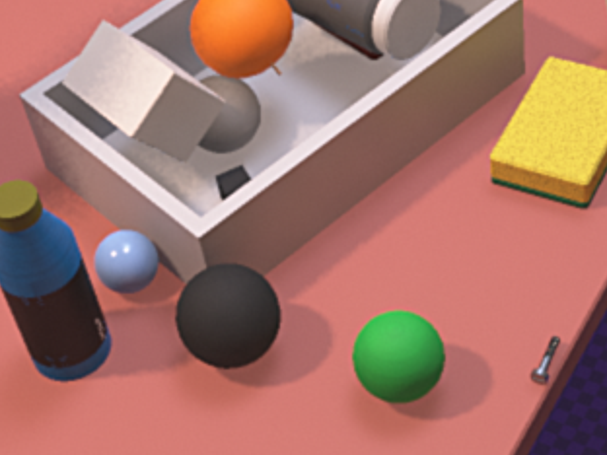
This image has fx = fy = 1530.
Distance from camera: which is greater, the ball near (397, 356) or the spot at pixel (90, 109)?

the spot at pixel (90, 109)

Length of the straight line joining the ball near (397, 356) and the bottle near (45, 284)?

about 0.216 m

Which sits further from the lens, the bottle near (45, 284) or the spot at pixel (376, 39)?

the spot at pixel (376, 39)

